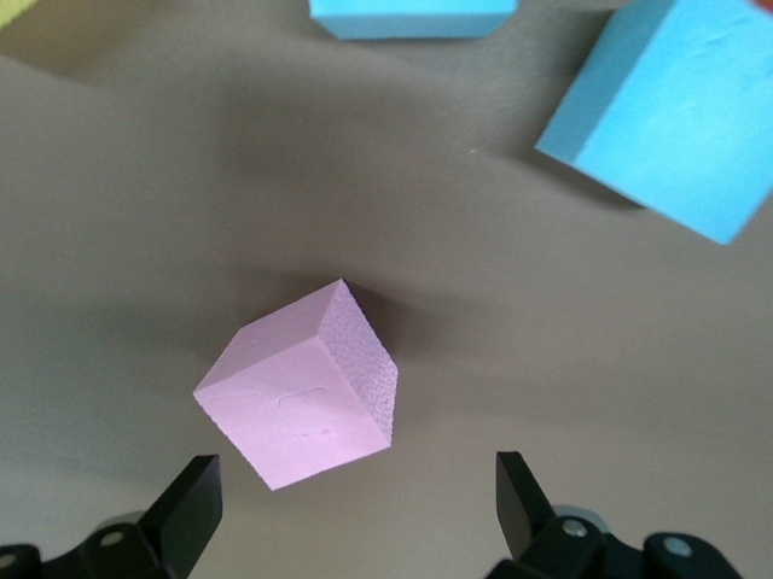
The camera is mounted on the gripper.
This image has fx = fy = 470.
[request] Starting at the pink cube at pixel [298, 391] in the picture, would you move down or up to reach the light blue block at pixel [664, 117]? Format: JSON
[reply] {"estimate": "up"}
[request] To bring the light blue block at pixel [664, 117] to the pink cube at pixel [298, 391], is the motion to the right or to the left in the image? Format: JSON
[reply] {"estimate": "left"}
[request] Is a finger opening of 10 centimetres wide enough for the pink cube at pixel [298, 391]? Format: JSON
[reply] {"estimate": true}
